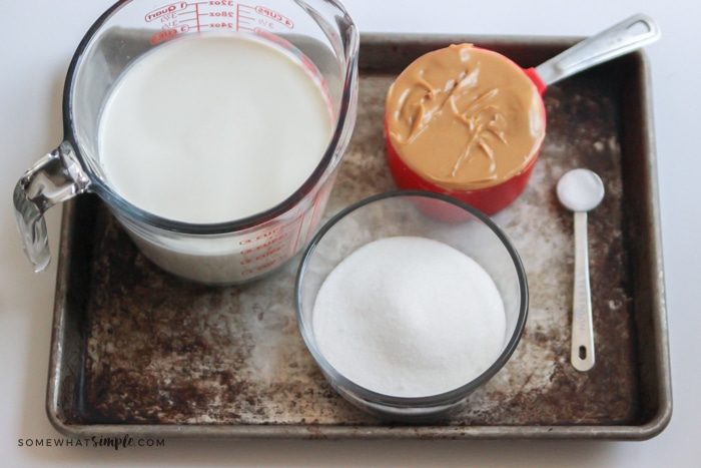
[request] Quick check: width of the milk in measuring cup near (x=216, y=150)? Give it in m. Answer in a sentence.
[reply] The estimated width of the milk in measuring cup near (x=216, y=150) is 0.121 meters.
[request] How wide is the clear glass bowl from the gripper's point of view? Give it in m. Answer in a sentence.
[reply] For the clear glass bowl, the width is 0.116 meters.
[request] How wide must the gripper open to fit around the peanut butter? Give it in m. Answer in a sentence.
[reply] The breadth of the peanut butter is about 0.082 meters.
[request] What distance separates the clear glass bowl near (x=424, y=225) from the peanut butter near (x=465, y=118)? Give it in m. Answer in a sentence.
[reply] The real-world distance between the clear glass bowl near (x=424, y=225) and the peanut butter near (x=465, y=118) is approximately 0.060 meters.
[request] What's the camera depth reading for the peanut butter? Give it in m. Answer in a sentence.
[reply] The distance between the lens and the peanut butter is 0.734 meters.
